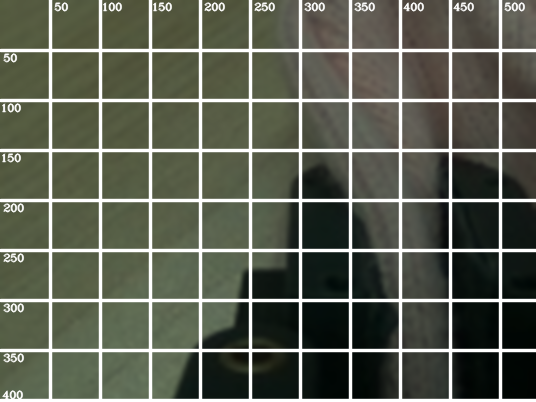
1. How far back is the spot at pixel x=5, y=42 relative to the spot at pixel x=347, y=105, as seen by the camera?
4.1 cm
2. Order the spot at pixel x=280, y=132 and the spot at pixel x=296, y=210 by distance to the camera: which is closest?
the spot at pixel x=296, y=210
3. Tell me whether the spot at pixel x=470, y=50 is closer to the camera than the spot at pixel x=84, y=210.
yes
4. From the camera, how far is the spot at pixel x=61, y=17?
14.7 cm
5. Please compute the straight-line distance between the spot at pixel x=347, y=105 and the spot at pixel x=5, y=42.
7.3 cm
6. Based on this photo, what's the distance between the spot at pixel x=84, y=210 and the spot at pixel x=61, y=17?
3.6 cm
